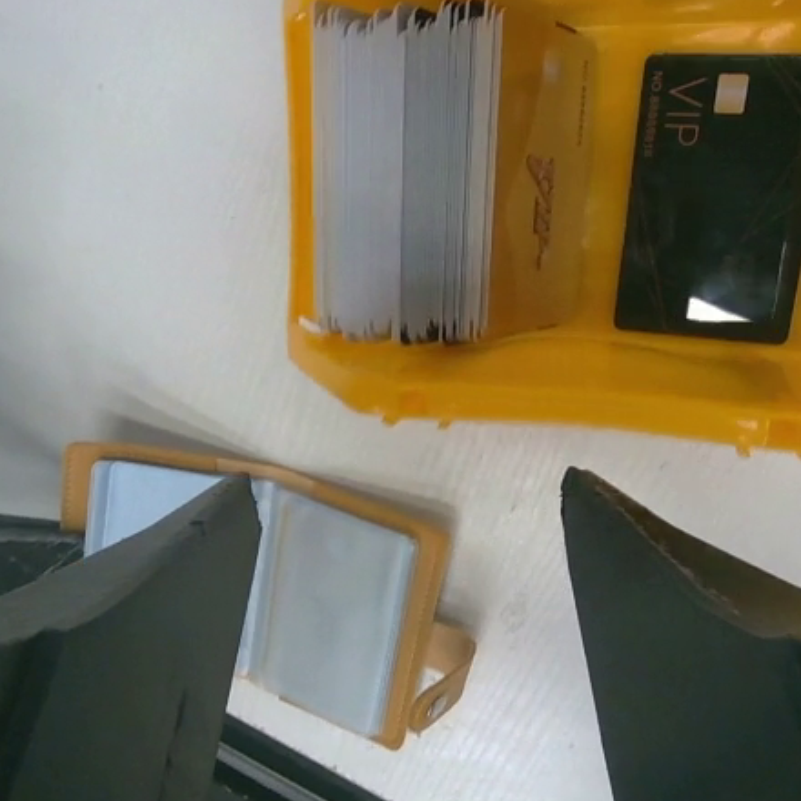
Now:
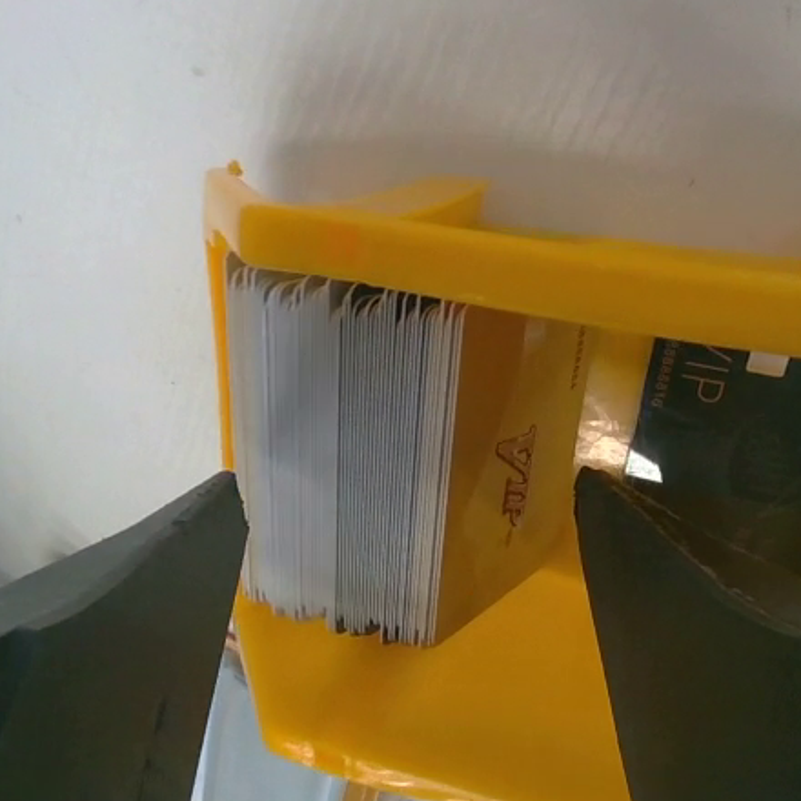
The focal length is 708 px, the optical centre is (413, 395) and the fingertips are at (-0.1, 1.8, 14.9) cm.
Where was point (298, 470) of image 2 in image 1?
[369, 190]
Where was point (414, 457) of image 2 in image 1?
[466, 154]
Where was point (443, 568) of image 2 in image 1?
[492, 255]
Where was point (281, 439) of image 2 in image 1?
[355, 163]
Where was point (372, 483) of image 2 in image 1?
[431, 185]
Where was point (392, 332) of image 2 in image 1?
[447, 38]
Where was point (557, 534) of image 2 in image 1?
[576, 293]
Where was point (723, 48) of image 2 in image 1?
out of view
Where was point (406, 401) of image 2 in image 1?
[459, 99]
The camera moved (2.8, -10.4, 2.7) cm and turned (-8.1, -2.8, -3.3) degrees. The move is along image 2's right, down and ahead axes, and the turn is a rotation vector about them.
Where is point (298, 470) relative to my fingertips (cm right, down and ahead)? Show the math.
Same point in image 1: (369, 190)
Lens distortion: small
With the camera's turn undone = (369, 190) rotated by (8.1, 2.8, 3.3) degrees = (418, 75)
Shift in y = 75 - 470 = -395 px
Pixels from centre = 75 - 395 = -320 px
Depth = (focal length · move down - pixels from centre · move ahead) / shift = (708 · (-10.4) - (-320) · 2.7) / (-395) = (-7363.2 - (-864)) / (-395) = -6499.2 / (-395) = 16.5 cm
Right of the camera = (x - centre x) · depth / focal length = (298 - 413) · 16.5 / 708 = -2.7 cm
Down from the camera = (y - centre y) · depth / focal length = (470 - 395) · 16.5 / 708 = 1.7 cm
From the fingertips = (right, down, depth) - fingertips = (-2.7, 1.7, 16.5) - (-0.1, 1.8, 14.9) = (-2.6, -0.1, 1.6) cm
Between the fingers? maybe
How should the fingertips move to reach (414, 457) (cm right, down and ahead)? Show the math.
Same point in image 1: (466, 154)
Lens distortion: small
With the camera's turn undone = (466, 154) rotated by (8.1, 2.8, 3.3) degrees = (523, 39)
Shift in y = 39 - 457 = -418 px
Pixels from centre = 39 - 395 = -356 px
Depth = (focal length · move down - pixels from centre · move ahead) / shift = (708 · (-10.4) - (-356) · 2.7) / (-418) = (-7363.2 - (-961.2)) / (-418) = -6402 / (-418) = 15.3 cm
Right of the camera = (x - centre x) · depth / focal length = (414 - 413) · 15.3 / 708 = 0.0 cm
Down from the camera = (y - centre y) · depth / focal length = (457 - 395) · 15.3 / 708 = 1.3 cm
From the fingertips = (right, down, depth) - fingertips = (0.0, 1.3, 15.3) - (-0.1, 1.8, 14.9) = (0.1, -0.5, 0.4) cm
Between the fingers? maybe
